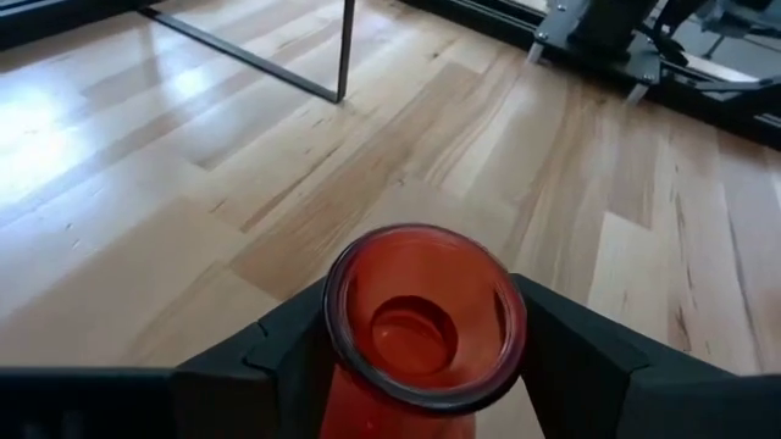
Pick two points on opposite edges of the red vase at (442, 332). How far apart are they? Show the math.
Real span ≈ 3.9 cm
Endpoints: (329, 330), (524, 334)
Span in pixels = √((524 − 329)² + (334 − 330)²) = 195 px
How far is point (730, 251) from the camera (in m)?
0.268
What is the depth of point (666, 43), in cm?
40.1
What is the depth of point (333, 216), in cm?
22.5
